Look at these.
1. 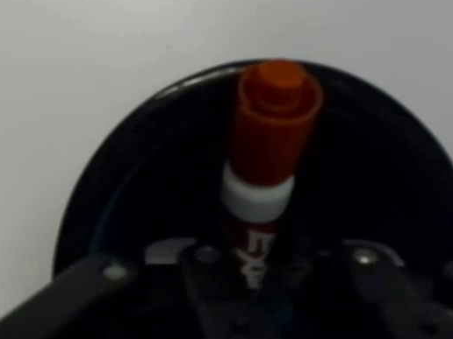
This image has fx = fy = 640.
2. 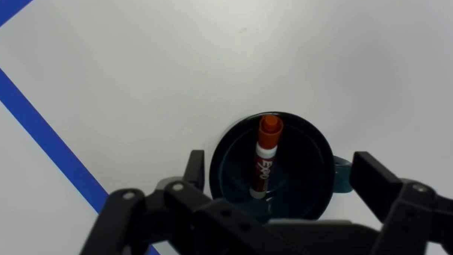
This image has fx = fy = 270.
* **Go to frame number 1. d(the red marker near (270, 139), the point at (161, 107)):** 2.7 centimetres
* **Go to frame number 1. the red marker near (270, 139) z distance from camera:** 13.5 centimetres
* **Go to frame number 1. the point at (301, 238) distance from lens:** 14.5 centimetres
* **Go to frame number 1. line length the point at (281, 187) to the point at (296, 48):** 11.0 centimetres
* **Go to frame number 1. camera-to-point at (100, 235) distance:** 14.3 centimetres
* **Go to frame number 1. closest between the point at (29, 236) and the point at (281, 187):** the point at (281, 187)
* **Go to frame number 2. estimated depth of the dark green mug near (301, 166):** 27.0 centimetres
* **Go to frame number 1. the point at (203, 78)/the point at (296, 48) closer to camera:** the point at (203, 78)
